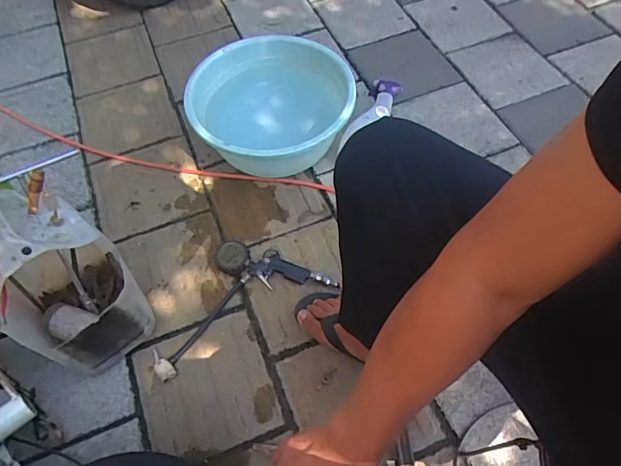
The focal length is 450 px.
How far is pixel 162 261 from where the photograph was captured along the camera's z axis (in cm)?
94.3

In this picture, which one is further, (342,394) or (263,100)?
(263,100)

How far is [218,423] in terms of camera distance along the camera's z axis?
0.804 m

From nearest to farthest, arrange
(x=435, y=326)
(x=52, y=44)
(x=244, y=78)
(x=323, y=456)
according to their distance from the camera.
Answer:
(x=435, y=326), (x=323, y=456), (x=244, y=78), (x=52, y=44)

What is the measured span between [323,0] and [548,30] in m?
0.639

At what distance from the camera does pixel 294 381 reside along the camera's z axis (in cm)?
83.2

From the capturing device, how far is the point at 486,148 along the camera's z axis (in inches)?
41.49

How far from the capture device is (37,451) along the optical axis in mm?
763

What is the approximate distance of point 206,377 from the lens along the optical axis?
83.9 cm

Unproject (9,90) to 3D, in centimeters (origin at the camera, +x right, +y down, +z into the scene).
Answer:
(-78.1, -37.0, 116.9)

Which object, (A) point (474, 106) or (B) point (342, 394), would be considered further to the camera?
(A) point (474, 106)

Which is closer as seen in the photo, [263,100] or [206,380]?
[206,380]

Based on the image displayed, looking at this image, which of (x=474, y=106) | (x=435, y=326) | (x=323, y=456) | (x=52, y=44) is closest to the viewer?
(x=435, y=326)

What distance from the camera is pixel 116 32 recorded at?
1.248 meters

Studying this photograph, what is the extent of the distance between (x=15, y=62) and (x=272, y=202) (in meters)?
0.843

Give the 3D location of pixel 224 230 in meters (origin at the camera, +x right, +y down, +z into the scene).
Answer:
(-0.188, -0.005, 0.984)

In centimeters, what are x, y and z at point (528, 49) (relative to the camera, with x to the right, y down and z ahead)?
(59.5, -50.1, 122.8)

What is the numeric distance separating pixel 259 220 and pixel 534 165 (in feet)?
2.379

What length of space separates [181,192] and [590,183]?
88.4 centimetres

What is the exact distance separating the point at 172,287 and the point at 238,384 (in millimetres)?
244

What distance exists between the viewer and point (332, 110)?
3.548 feet

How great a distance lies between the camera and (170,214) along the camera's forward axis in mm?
1006

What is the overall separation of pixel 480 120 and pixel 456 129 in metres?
0.070
